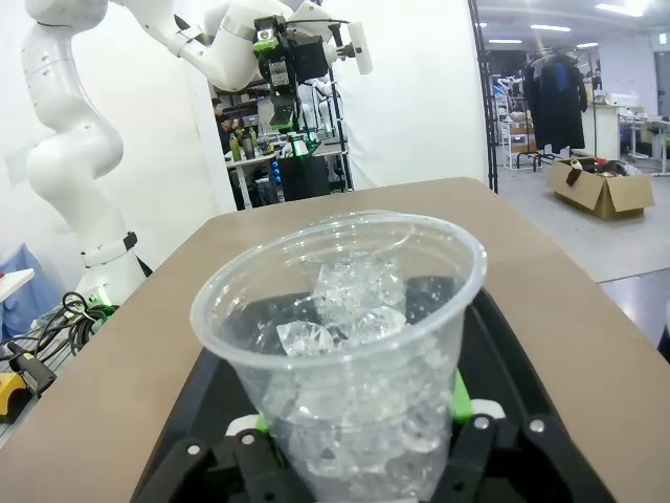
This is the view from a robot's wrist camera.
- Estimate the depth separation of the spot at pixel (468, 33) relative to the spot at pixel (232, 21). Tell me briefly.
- The spot at pixel (468, 33) sits 1.34 m further back.
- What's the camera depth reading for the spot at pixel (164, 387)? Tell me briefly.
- 0.30 m or so.
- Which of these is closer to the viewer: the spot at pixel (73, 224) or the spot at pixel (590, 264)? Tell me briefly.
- That would be the spot at pixel (73, 224).
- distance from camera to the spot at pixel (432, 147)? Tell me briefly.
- I'd estimate 2.19 m.
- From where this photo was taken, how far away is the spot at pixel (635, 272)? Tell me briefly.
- Maybe 1.77 m.
